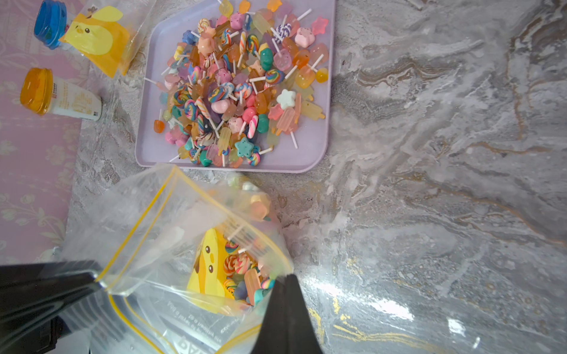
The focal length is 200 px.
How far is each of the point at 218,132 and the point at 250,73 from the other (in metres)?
0.085

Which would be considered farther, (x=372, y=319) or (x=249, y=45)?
(x=249, y=45)

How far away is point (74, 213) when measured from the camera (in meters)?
0.525

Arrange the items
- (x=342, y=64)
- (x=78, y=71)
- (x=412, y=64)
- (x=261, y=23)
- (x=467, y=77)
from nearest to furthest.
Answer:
(x=467, y=77)
(x=412, y=64)
(x=342, y=64)
(x=261, y=23)
(x=78, y=71)

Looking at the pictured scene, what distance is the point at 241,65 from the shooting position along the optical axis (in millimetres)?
285

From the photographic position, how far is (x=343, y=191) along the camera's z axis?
0.218 metres

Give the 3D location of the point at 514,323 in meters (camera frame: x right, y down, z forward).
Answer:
(0.173, 0.103, 0.153)

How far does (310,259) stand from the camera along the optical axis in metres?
0.228

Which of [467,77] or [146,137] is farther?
[146,137]

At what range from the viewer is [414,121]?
0.632ft

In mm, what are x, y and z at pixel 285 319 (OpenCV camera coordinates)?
(1, 45, 69)

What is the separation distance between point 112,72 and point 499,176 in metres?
0.617

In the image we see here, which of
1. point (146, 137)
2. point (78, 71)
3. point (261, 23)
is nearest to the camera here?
point (261, 23)

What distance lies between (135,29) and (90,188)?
0.366 metres

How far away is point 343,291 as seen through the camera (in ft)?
0.689

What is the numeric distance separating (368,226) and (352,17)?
219mm

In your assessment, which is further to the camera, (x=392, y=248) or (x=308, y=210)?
(x=308, y=210)

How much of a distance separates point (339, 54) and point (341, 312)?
26.5 cm

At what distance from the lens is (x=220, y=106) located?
0.249 meters

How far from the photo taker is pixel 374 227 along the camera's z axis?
20.1 centimetres

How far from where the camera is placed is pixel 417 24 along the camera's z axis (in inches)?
7.78

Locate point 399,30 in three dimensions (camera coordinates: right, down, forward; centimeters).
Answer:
(12.0, -14.1, 20.5)

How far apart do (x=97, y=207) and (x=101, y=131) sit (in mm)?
180
